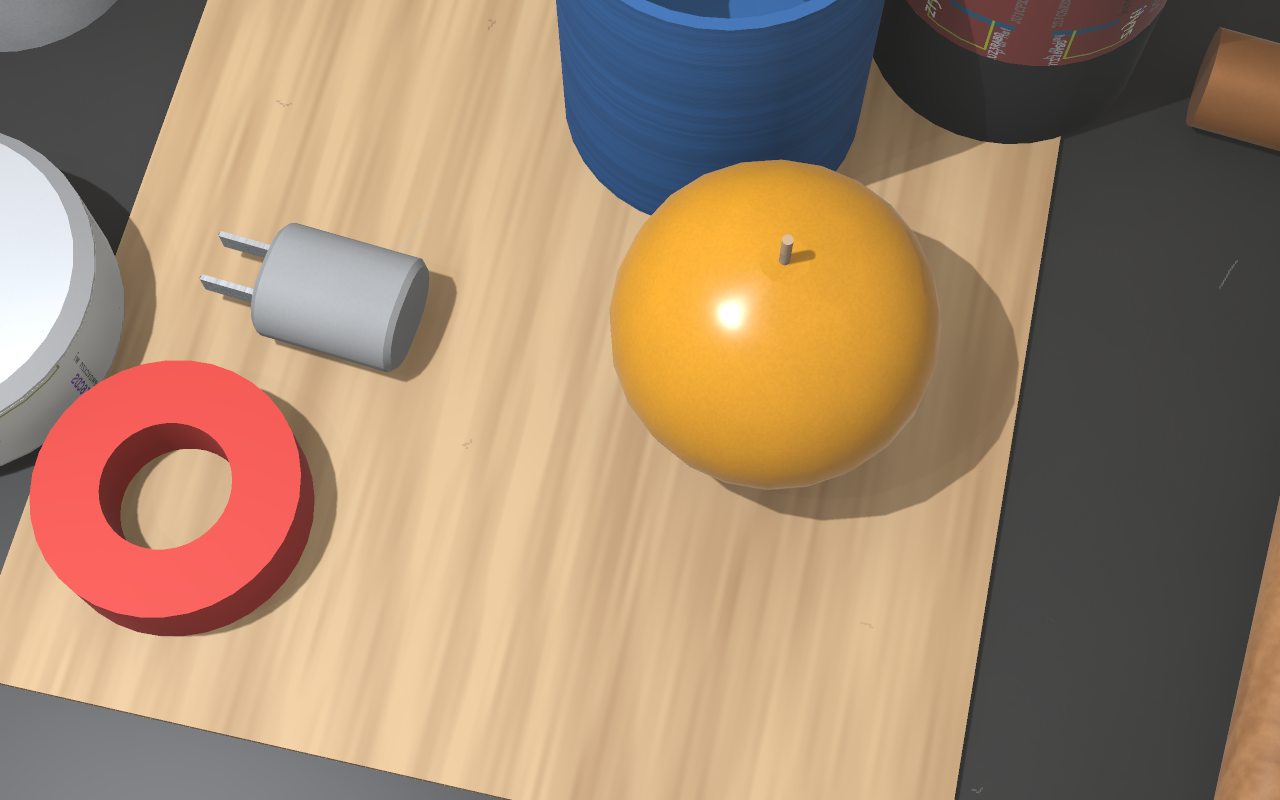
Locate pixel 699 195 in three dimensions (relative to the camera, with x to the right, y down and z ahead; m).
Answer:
(0.014, -0.047, 0.412)

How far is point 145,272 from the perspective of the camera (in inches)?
18.71

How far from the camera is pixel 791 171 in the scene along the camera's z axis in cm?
41.3

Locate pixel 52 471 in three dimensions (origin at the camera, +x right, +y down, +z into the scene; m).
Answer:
(-0.142, 0.017, 0.436)

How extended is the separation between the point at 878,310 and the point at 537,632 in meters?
0.117

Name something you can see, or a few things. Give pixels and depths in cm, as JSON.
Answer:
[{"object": "plug", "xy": [332, 294], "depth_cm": 44.6}]

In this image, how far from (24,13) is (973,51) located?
0.829ft

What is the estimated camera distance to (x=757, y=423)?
39.9 cm

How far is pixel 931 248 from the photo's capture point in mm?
476

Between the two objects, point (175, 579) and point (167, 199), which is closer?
point (175, 579)

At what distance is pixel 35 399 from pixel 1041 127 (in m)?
0.266

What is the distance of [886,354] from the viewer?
0.400 meters

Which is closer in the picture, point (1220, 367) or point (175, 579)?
point (175, 579)

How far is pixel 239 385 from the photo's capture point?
443mm

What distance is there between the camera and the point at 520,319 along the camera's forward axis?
470 mm

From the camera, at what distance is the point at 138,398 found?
442mm

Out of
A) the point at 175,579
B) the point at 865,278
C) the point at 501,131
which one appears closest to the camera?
the point at 865,278

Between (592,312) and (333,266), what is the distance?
68mm
